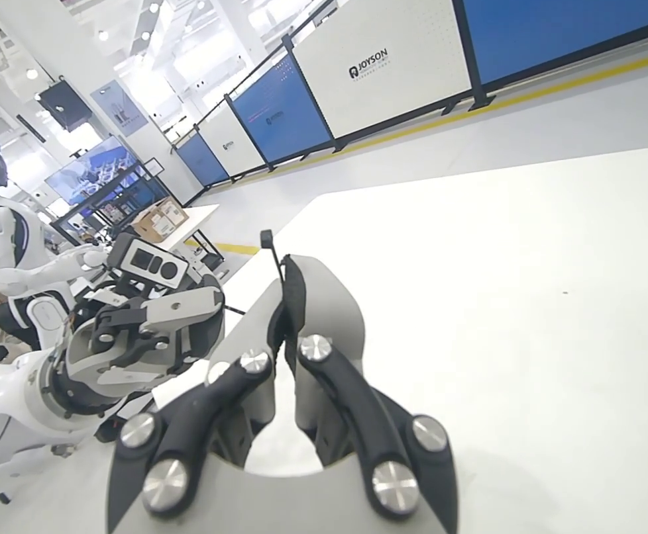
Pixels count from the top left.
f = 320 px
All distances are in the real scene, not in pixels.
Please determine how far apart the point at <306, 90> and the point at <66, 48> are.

The segment joining the point at <306, 90> and the point at <66, 48> has a length of 320 centimetres.

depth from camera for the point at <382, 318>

The range from the camera to the point at <382, 318> is 37 centimetres.

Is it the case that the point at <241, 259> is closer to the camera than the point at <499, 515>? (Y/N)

N.

